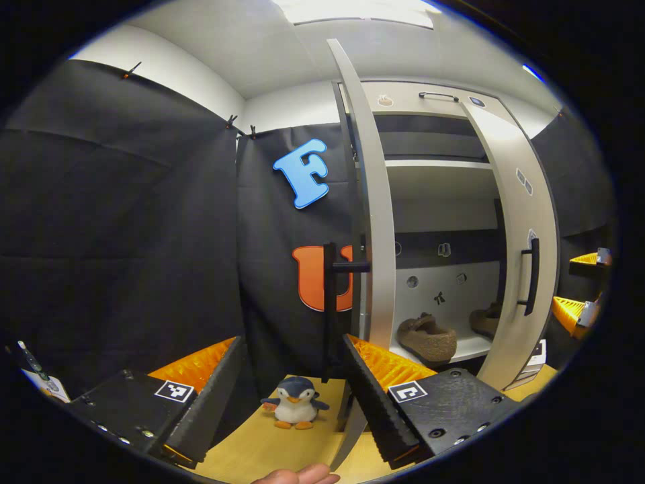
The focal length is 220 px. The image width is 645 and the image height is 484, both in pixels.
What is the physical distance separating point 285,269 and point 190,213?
0.441 m

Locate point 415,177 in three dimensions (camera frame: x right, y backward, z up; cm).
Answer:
(22.3, -45.4, 17.2)

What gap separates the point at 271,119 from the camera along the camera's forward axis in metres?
1.384

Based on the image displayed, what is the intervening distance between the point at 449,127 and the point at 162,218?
0.878m

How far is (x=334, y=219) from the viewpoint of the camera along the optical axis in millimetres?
834

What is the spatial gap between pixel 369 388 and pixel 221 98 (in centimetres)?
185.7

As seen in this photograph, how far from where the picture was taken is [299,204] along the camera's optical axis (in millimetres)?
849

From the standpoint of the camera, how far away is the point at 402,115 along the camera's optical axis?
16.64 inches

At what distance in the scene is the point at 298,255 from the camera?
84.3 cm

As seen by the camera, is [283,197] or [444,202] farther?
[283,197]

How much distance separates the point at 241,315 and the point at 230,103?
172.2cm

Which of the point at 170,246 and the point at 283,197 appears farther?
the point at 283,197

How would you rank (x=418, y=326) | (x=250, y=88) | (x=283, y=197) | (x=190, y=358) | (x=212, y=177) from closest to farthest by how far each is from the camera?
1. (x=190, y=358)
2. (x=418, y=326)
3. (x=212, y=177)
4. (x=283, y=197)
5. (x=250, y=88)

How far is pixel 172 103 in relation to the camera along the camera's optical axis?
46.0 centimetres

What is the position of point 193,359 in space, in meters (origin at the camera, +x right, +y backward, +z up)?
(-0.073, -0.090, -0.079)

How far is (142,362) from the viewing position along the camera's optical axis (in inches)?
14.05

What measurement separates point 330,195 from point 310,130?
0.394m

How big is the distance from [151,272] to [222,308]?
320mm

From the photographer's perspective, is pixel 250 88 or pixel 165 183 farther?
pixel 250 88

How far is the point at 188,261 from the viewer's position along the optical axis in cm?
58.9

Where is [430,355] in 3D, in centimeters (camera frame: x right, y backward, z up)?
(21.2, -31.7, -23.9)

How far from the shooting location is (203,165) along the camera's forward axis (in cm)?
65.5

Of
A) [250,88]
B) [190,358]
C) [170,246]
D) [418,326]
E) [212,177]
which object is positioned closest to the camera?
[190,358]
